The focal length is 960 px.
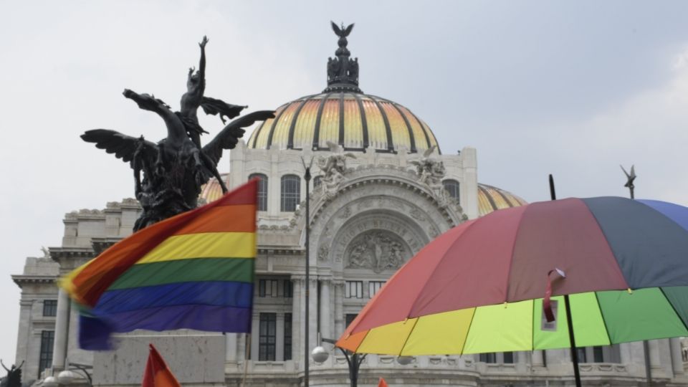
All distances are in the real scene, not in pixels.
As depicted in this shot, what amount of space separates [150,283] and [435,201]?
49.8 m

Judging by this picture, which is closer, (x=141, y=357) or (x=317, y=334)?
(x=141, y=357)

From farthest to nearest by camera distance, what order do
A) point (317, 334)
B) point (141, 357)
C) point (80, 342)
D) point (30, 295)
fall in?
point (30, 295) → point (317, 334) → point (141, 357) → point (80, 342)

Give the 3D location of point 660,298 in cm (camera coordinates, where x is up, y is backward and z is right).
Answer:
(-109, -1000, 329)

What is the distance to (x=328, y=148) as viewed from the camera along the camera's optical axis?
68812 millimetres

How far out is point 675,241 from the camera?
9109 millimetres

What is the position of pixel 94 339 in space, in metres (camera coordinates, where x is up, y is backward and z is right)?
(-1.53, -10.10, -2.62)

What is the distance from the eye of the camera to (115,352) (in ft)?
48.1

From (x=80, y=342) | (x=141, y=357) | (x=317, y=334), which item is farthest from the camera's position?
(x=317, y=334)

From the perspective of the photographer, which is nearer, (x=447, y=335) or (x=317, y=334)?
(x=447, y=335)

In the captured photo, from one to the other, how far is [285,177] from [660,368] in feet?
91.3

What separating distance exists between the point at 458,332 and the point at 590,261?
2.39m

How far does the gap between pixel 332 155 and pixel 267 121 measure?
15.7 m

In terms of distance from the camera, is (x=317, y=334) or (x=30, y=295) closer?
(x=317, y=334)

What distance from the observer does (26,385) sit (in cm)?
4156

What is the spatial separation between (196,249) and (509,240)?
10.8ft

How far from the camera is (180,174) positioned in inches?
613

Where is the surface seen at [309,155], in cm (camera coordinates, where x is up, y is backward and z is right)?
(266, -6794, -241)

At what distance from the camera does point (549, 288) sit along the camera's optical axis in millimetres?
8375

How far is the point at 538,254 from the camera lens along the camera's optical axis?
9.12 metres

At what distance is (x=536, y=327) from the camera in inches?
414

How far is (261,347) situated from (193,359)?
4506 centimetres

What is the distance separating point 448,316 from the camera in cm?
1110
